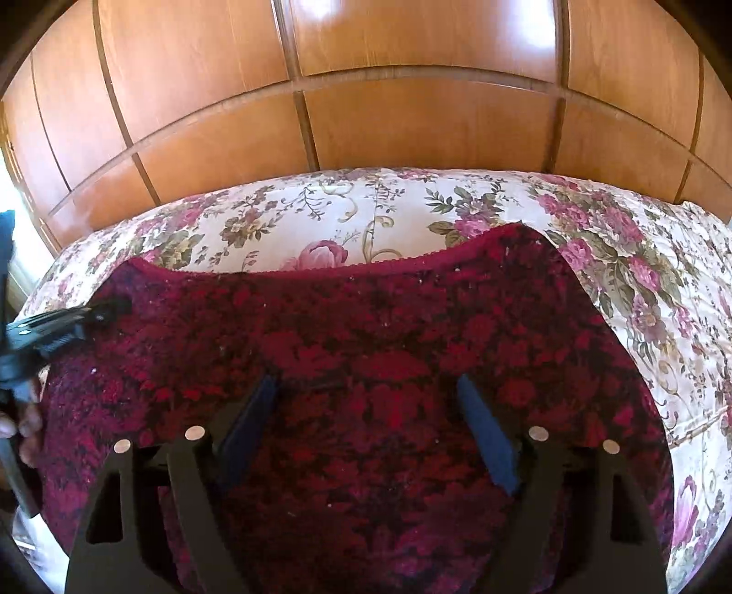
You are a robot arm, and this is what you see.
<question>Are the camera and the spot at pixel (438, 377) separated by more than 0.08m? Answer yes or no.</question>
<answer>yes</answer>
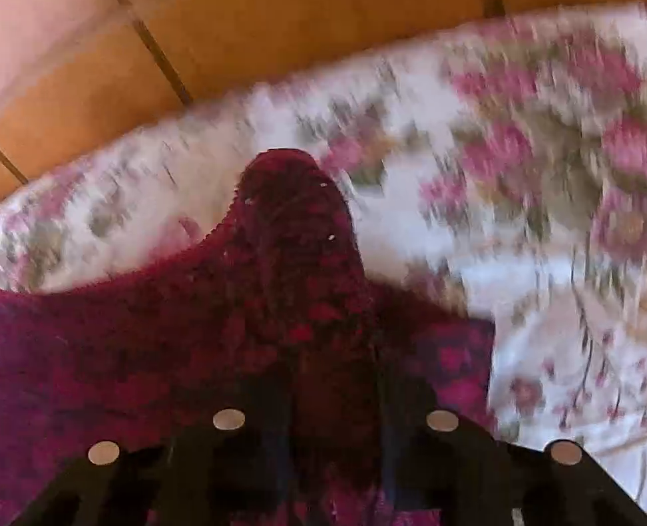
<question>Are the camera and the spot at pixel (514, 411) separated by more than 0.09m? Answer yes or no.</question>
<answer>yes</answer>
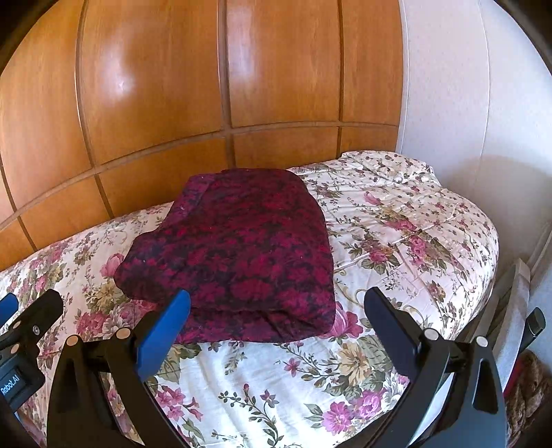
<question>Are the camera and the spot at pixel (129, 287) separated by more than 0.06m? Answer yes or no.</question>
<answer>yes</answer>
